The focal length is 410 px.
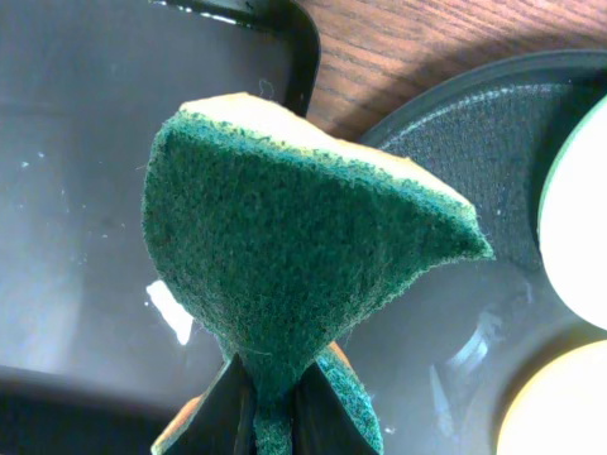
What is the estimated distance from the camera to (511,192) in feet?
0.881

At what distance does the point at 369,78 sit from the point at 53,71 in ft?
0.575

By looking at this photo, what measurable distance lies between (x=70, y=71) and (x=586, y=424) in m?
0.420

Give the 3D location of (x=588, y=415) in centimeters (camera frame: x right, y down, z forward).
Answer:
(20.9, 13.8, 31.6)

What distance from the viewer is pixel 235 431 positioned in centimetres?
6.0

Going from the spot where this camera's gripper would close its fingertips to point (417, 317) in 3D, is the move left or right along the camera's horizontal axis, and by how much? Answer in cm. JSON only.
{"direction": "right", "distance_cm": 8.4}

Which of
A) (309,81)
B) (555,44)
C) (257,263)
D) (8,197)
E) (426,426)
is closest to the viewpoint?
(257,263)

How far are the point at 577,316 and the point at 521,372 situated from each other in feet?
0.178

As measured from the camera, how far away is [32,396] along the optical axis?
25.2 cm

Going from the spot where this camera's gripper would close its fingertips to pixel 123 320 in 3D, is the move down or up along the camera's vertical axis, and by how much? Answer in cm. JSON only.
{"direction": "down", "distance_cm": 2.5}

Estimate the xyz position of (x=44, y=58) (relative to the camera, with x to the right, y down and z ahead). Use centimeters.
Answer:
(-13.9, -9.1, 20.9)

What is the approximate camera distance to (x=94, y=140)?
0.731ft

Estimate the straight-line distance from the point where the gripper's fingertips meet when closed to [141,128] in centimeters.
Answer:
17.9

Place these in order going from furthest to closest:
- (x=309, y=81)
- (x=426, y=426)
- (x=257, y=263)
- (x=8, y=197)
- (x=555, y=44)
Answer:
1. (x=426, y=426)
2. (x=555, y=44)
3. (x=8, y=197)
4. (x=309, y=81)
5. (x=257, y=263)

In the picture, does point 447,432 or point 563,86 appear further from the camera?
point 447,432

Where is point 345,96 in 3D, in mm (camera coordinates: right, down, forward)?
(24, -76, 240)

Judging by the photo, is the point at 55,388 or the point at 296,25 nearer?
the point at 296,25

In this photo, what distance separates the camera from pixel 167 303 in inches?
9.92

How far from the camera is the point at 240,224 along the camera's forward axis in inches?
2.96

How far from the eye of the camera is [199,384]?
26.9 cm

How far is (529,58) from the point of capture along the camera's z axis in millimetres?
236

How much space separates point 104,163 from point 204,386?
0.156 meters

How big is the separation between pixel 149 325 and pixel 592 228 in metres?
0.284

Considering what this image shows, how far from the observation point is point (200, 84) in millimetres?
224

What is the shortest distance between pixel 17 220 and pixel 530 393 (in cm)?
36.0

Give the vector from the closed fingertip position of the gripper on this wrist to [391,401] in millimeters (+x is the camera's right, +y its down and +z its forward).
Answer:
(70, 88, 198)

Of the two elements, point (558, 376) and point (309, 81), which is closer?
point (309, 81)
